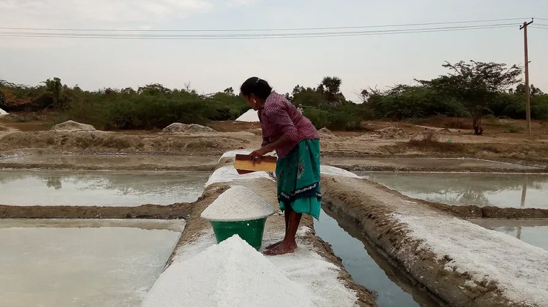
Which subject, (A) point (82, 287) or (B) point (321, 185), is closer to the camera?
(A) point (82, 287)

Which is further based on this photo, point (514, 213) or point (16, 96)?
point (16, 96)

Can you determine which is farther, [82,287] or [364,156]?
[364,156]

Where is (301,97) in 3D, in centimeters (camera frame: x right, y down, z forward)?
(150, -303, 2629)

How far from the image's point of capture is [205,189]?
529cm

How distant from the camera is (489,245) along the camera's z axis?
3337 millimetres

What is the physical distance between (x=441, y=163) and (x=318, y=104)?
14.1 m

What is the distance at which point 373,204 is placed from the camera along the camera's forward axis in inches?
184

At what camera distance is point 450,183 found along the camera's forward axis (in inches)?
293

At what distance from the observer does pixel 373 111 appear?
22790mm

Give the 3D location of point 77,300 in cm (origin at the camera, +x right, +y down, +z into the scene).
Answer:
(-108, 81, 260)

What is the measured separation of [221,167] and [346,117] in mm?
12524

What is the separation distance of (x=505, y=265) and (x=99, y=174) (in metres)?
6.65

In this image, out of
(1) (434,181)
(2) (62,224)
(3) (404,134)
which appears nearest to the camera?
(2) (62,224)

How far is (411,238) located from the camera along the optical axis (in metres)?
3.57

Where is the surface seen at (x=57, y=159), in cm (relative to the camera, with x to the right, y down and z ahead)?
(-465, 14, 1018)

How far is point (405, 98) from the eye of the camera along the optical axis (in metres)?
21.6

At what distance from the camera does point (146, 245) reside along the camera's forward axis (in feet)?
12.4

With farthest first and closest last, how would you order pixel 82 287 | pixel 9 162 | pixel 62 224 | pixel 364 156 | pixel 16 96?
pixel 16 96 > pixel 364 156 > pixel 9 162 > pixel 62 224 > pixel 82 287

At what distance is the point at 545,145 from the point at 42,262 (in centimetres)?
1222

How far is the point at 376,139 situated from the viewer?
1456 cm

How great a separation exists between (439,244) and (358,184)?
2.53 meters

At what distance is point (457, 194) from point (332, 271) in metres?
4.37
